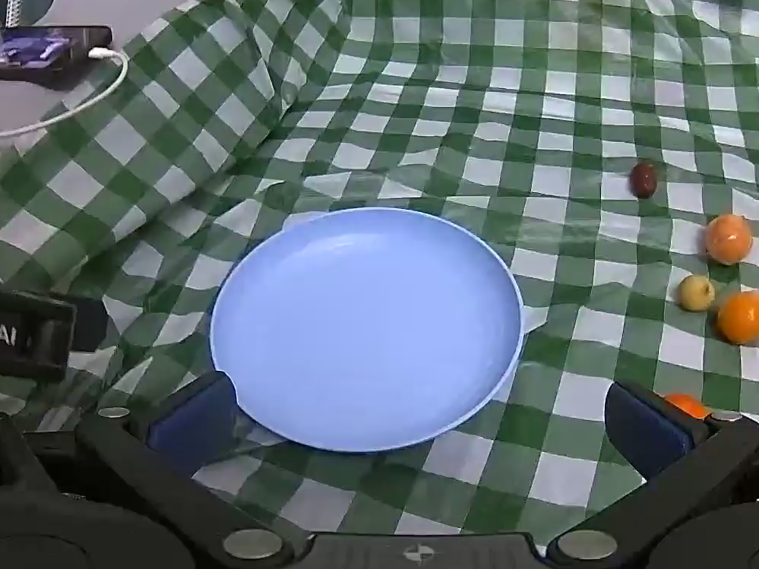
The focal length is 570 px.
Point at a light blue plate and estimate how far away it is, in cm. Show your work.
Position in the image: (365, 328)
Opposite edges: (210, 330), (523, 330)
Apparent size = 523 - 210 = 313 px
Real size ≈ 19.9 cm
Distance from the camera = focal length × real size / apparent size = 570 × 19.9 / 313 = 36.2 cm
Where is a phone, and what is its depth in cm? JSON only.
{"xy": [36, 54], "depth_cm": 35.8}
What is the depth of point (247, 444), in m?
0.307
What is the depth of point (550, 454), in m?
0.304
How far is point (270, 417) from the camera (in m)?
0.313
